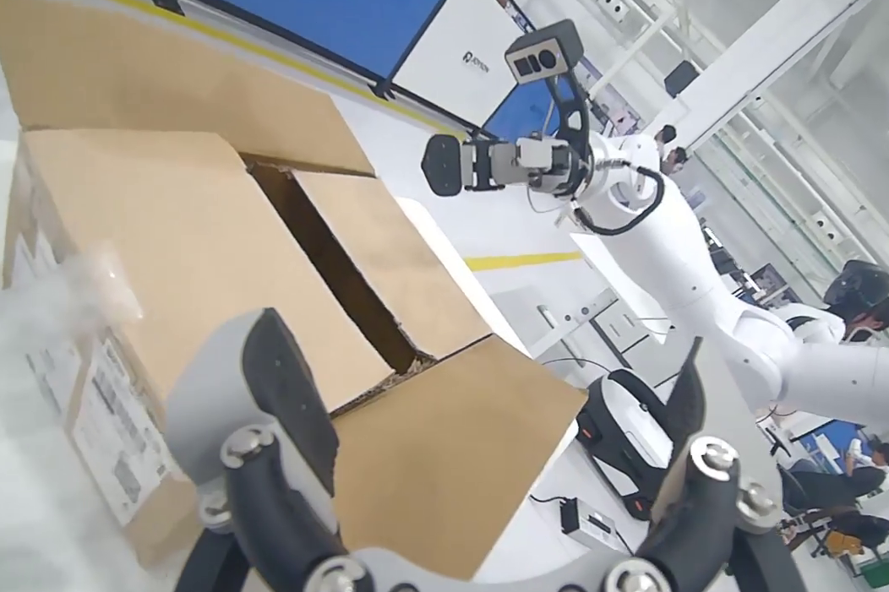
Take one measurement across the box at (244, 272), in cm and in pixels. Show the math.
Physical size ~ 35.1 cm
Edge pixels: (65, 425), (370, 166)
Size in the image = sqrt((370 - 65)**2 + (425 - 166)**2) = 400 px
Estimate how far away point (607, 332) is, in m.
3.083
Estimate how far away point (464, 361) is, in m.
0.364
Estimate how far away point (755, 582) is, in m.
0.071
